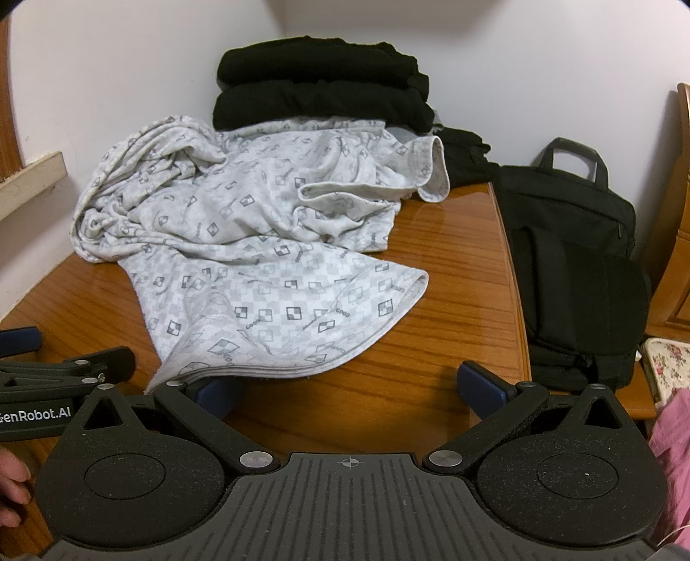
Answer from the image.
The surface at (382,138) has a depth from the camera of 37.4 cm.
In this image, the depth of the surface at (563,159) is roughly 65.3 cm.
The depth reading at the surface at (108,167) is 23.6 cm.
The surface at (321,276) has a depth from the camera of 20.5 cm.
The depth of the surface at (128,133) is 29.2 cm.
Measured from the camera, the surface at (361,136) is 38.9 cm away.
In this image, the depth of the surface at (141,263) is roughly 21.5 cm.
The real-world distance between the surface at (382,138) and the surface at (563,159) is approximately 58.9 cm.
